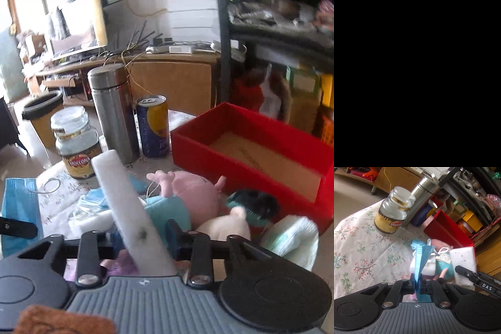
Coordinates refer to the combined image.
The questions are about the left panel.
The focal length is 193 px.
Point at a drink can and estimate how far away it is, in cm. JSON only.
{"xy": [153, 126], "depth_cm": 31.6}
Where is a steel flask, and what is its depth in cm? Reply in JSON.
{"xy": [114, 110], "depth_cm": 29.6}
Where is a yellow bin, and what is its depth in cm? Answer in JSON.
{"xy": [45, 115], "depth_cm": 86.8}
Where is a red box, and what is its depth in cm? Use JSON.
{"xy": [194, 144], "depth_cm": 27.7}
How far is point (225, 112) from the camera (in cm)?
38.1
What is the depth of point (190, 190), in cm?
20.5
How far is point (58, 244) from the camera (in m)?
0.08
